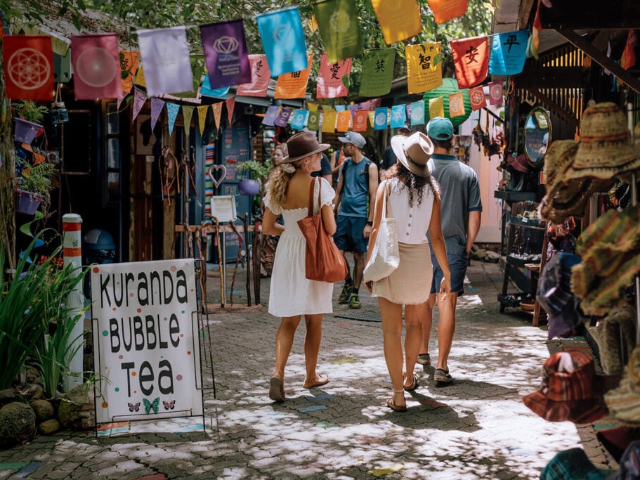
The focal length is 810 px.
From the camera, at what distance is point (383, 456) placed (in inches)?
193

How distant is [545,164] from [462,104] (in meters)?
9.18

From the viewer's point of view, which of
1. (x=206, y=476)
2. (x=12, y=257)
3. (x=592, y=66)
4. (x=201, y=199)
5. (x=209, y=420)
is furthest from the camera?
(x=201, y=199)

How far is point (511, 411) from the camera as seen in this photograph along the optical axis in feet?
19.3

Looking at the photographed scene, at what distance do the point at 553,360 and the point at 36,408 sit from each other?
369cm

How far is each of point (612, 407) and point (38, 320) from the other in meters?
4.05

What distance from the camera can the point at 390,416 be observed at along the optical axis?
5765 millimetres

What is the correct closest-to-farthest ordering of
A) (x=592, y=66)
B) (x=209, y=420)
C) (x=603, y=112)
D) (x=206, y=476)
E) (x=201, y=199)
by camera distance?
(x=603, y=112) < (x=206, y=476) < (x=209, y=420) < (x=592, y=66) < (x=201, y=199)

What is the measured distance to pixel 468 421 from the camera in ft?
18.5

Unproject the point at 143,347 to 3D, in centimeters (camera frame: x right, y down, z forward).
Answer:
(-116, 71, 529)

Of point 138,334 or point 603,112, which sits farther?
point 138,334

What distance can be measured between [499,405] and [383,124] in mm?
9149

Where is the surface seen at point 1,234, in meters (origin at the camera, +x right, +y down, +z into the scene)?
(-2.71, -0.05, 6.81)

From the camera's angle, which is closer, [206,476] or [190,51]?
[206,476]

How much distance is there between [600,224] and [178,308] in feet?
10.2

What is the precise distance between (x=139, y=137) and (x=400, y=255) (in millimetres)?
7577

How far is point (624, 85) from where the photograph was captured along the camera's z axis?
6.71 m

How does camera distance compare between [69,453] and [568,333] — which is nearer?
[568,333]

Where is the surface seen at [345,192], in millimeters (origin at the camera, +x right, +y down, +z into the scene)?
(336, -610, 10462)

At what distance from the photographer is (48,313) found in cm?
563

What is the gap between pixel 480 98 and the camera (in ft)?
39.4

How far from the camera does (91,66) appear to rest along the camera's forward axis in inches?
228

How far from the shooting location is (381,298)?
5.97 m
